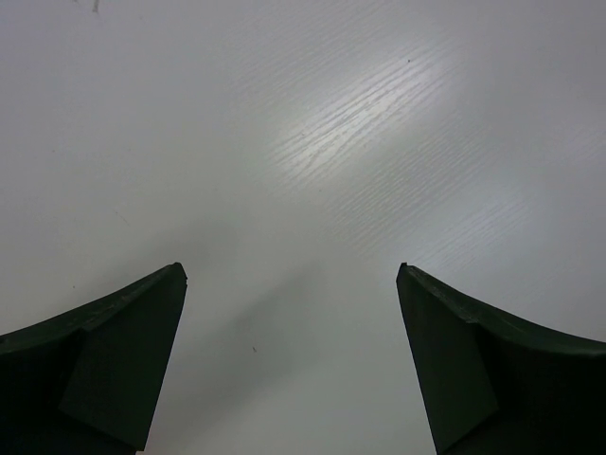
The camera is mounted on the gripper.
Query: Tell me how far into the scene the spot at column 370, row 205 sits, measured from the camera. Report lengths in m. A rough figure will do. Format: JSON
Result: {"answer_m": 0.28}
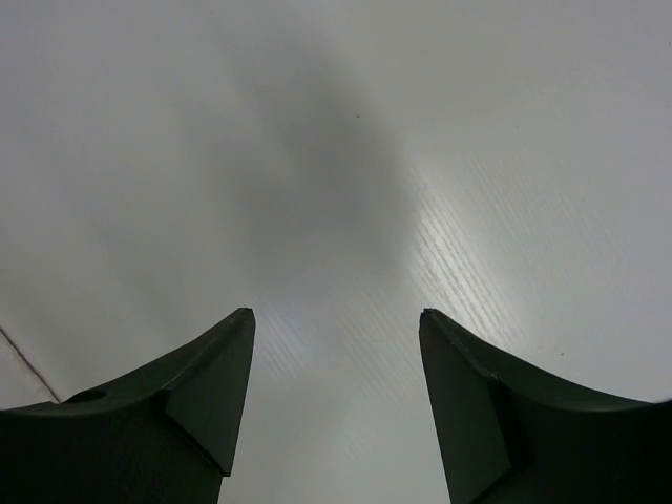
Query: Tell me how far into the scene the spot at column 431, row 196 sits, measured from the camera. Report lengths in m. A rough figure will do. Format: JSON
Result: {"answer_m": 0.28}
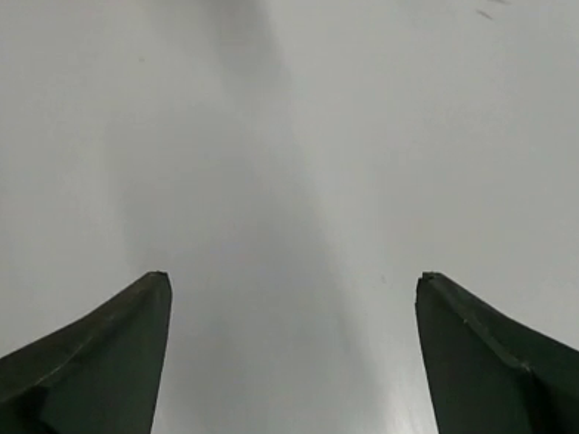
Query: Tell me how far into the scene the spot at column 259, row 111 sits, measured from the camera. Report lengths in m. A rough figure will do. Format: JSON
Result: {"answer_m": 0.42}
